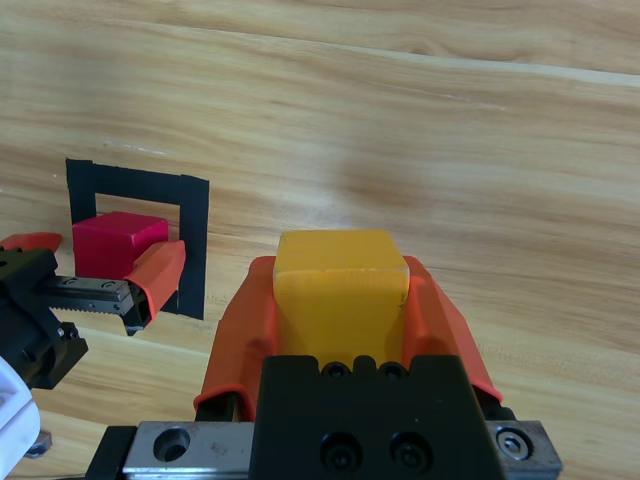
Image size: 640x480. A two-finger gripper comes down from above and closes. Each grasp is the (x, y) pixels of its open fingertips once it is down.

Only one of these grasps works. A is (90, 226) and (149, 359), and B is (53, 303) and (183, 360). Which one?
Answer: A

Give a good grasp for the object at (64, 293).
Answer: [[51, 256], [193, 325]]

